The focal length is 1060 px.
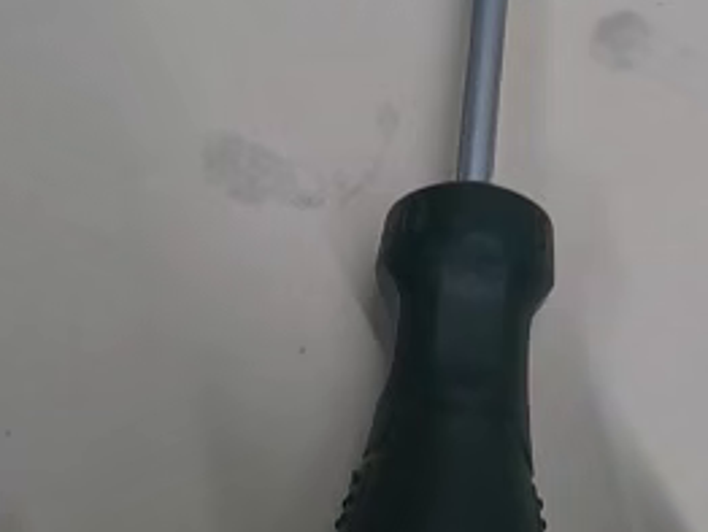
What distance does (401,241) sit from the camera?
0.12 metres

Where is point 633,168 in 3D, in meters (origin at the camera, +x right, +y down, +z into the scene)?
(0.034, -0.012, 0.136)

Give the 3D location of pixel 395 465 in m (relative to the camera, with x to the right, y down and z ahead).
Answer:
(0.004, 0.019, 0.102)

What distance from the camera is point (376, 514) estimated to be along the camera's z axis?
0.10m

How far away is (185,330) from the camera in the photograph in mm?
130

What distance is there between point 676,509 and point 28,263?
0.08 metres

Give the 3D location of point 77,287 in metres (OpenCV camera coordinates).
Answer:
(-0.035, 0.003, 0.134)

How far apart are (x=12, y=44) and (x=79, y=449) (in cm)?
6.2

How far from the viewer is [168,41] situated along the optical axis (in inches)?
5.84

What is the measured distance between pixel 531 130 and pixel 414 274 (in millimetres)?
35

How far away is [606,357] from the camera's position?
126mm

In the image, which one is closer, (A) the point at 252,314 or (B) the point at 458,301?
(B) the point at 458,301

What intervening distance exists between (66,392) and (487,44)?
0.07 metres

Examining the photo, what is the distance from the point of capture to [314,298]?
131 mm

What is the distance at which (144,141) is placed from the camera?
0.14m

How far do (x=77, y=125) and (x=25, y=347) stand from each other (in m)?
0.03

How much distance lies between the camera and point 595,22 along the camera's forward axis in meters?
0.14

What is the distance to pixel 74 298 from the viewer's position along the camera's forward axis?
0.13 metres

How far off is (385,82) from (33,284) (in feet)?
0.17

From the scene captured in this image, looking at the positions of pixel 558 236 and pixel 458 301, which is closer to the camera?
pixel 458 301
